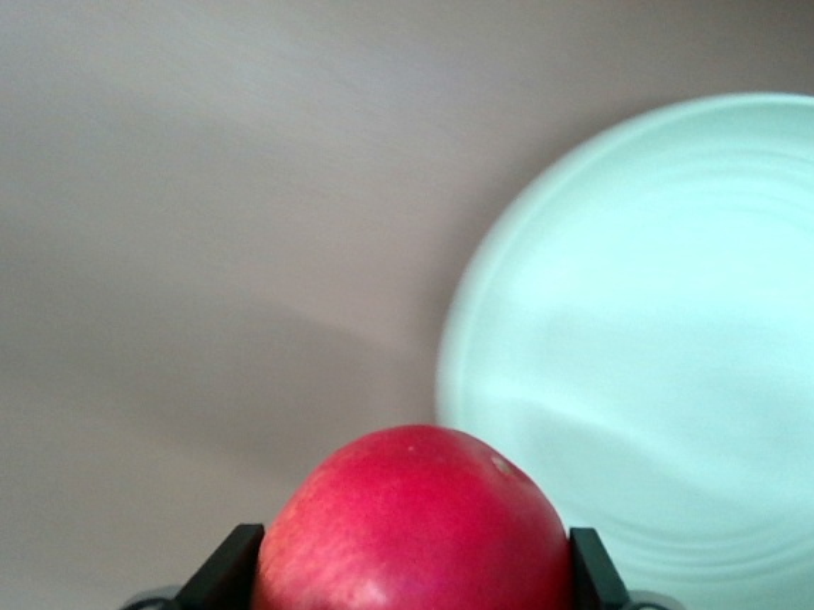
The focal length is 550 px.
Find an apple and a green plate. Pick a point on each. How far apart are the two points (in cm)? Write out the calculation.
Apple: at (414, 561), depth ≈ 11.8 cm
Green plate: at (695, 353), depth ≈ 23.5 cm
Difference in the image plane ≈ 11.9 cm
Depth difference = 23.5 - 11.8 = 11.7 cm
Total distance = sqrt(difference in the image plane^2 + depth difference^2) = sqrt(11.9^2 + 11.7^2) = 16.7 cm
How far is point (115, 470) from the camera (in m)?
0.271
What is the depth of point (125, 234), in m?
0.245
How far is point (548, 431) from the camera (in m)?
0.245
